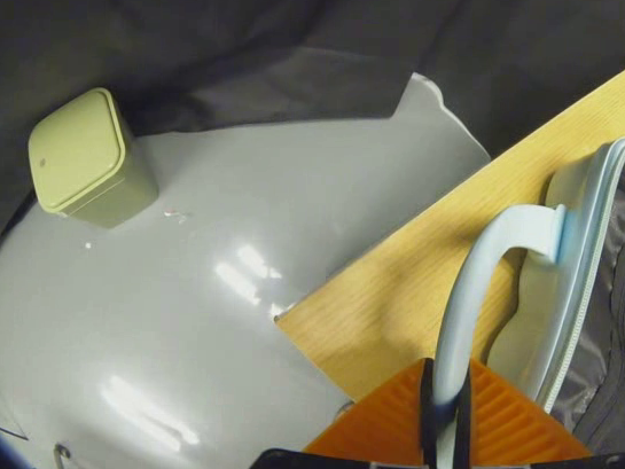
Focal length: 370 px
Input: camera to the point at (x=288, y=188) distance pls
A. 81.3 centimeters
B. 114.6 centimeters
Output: A
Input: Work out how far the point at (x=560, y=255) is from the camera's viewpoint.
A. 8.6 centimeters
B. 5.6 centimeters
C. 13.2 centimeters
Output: C
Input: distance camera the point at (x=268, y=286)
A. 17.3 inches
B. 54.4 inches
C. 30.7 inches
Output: C
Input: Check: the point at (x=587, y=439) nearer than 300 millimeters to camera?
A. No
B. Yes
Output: B
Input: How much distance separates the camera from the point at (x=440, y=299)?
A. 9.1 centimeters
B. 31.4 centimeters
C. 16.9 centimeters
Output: C
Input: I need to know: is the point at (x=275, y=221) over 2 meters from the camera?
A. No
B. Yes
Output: A
